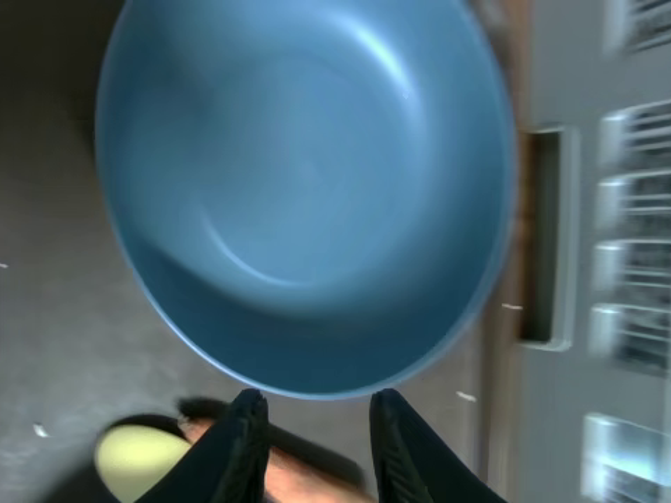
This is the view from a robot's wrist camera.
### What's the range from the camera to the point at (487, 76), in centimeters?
24 centimeters

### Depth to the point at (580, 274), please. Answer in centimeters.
30 centimeters

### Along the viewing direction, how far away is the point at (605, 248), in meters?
0.29 meters

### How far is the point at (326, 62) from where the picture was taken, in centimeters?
23 centimeters

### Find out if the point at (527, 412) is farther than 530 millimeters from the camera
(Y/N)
N

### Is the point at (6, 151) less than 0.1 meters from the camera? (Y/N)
N

